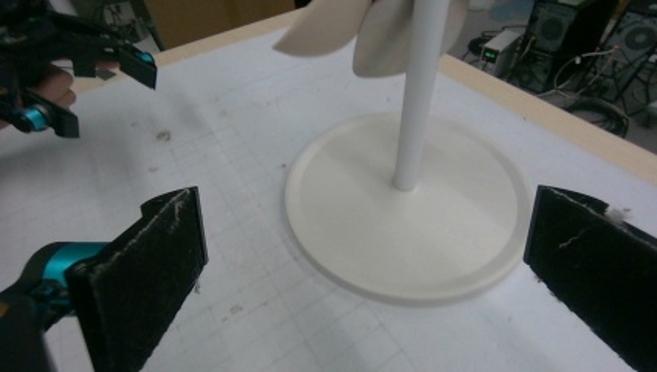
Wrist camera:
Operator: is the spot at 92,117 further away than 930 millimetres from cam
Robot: nope
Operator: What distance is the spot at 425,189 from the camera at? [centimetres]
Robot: 28.6 centimetres
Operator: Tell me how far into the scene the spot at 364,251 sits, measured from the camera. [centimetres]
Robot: 25.1 centimetres
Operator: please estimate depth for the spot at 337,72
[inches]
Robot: 17.8 inches
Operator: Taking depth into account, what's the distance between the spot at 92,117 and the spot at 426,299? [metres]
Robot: 0.447 metres
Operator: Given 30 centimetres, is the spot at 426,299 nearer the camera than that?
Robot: yep
